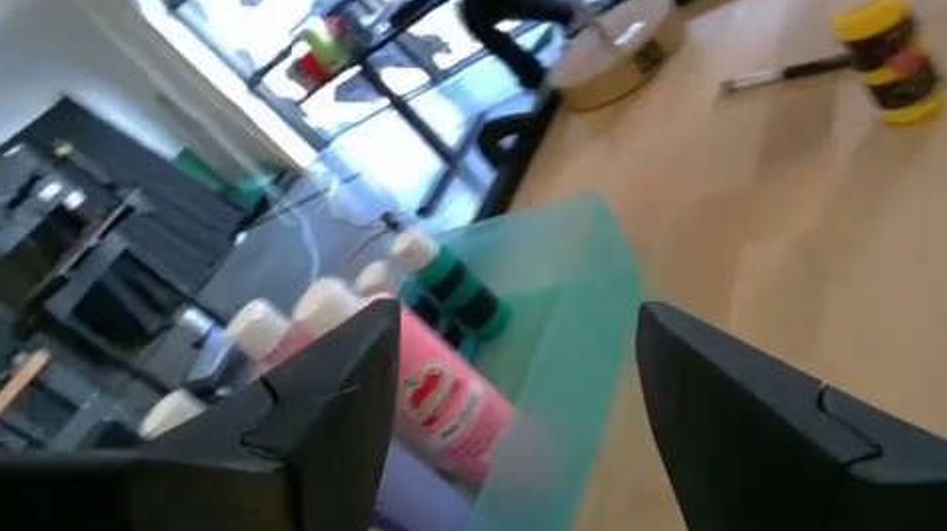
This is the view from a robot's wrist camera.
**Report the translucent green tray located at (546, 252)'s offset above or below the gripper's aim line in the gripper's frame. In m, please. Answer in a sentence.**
It's 0.121 m down in the gripper's frame.

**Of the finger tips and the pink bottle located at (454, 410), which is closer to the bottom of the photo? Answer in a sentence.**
The pink bottle located at (454, 410) is nearer the bottom of the photo than the finger tips.

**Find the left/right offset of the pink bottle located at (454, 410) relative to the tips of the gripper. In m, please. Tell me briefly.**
From here, 0.012 m left.

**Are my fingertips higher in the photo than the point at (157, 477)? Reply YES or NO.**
YES.

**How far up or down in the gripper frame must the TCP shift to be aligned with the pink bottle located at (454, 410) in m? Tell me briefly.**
Roughly 0.140 m down.

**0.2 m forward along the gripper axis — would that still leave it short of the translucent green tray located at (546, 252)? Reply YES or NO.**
YES

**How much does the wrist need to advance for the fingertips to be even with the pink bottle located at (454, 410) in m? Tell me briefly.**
0.166 m along the approach axis.

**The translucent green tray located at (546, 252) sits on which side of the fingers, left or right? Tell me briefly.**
The translucent green tray located at (546, 252)? right.

